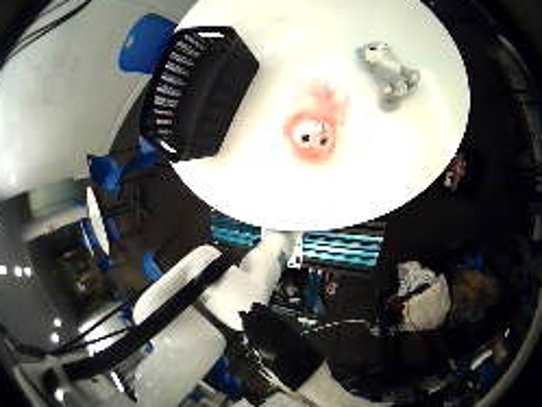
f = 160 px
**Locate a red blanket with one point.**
red blanket not found

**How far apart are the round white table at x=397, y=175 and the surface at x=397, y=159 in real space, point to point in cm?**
around 3.4cm

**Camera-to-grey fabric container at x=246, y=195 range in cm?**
not in view

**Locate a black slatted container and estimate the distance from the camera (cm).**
x=196, y=90, 45.6cm

